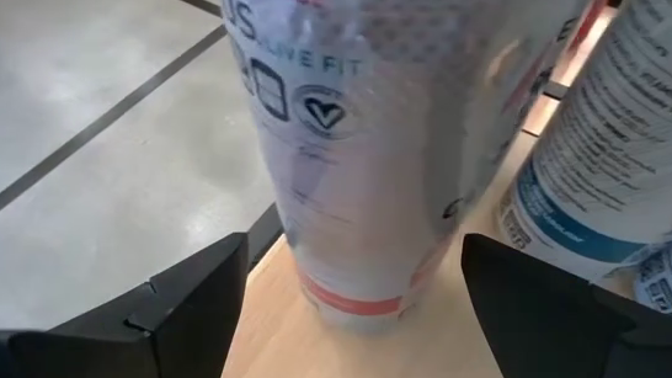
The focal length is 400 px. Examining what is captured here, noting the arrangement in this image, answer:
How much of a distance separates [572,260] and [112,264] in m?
1.38

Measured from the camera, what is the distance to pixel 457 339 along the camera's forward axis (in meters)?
0.17

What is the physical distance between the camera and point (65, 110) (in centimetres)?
163.2

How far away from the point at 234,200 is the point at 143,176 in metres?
0.37

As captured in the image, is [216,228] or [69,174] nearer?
[216,228]

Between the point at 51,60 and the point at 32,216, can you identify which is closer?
the point at 32,216

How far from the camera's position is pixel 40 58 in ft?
5.98

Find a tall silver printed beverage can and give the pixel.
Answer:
[389,118]

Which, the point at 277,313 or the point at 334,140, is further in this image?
the point at 277,313

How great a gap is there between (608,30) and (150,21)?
7.423ft

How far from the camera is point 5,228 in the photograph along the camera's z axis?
132.6 cm

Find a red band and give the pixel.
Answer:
(352,303)

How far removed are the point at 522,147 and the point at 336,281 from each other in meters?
0.14

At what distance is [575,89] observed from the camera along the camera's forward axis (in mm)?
126

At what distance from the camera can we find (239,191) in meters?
1.40

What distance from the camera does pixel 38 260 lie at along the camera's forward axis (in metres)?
1.26

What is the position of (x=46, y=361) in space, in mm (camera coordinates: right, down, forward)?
(-29, 17, 38)

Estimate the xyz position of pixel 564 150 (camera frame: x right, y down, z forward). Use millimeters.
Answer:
(75, -13, 132)

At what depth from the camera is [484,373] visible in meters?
0.16
